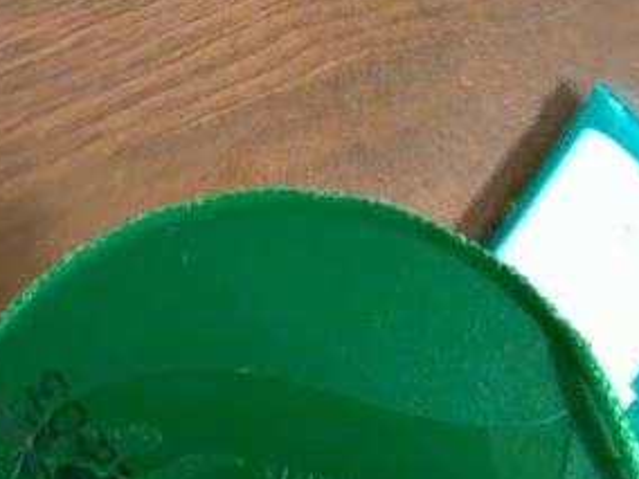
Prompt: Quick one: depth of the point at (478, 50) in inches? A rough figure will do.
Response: 11 inches, roughly.

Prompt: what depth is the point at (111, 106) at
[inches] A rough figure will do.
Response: It's roughly 10 inches from the lens.

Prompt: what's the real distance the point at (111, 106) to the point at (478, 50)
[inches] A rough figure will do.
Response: Somewhere around 5 inches.

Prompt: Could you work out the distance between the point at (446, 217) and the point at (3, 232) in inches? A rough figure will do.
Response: approx 6 inches

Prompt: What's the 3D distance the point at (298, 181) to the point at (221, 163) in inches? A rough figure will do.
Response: It comes to 1 inch.

